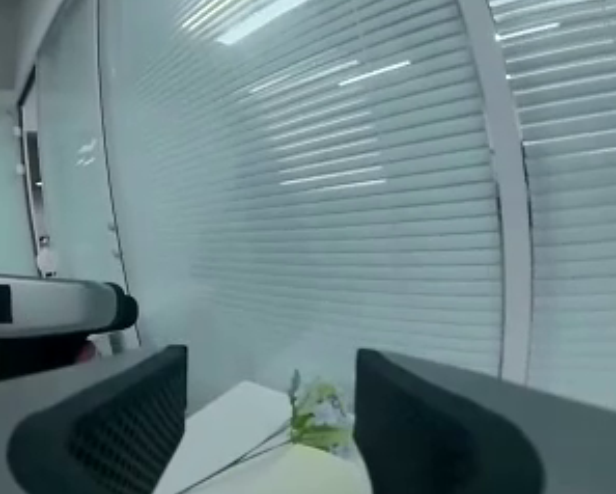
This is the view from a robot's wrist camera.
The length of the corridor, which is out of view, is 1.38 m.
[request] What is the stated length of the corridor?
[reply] 1.38 m
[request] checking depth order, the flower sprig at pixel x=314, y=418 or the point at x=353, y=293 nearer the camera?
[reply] the flower sprig at pixel x=314, y=418
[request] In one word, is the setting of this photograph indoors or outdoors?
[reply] Indoors
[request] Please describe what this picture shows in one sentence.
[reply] A gripper with two dark jaws is positioned before a glass partition with horizontal blinds, with a sprig of green leaves and pale flowers visible between the jaws.
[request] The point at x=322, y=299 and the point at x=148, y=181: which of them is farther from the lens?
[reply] the point at x=148, y=181
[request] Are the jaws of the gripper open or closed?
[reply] They are open.
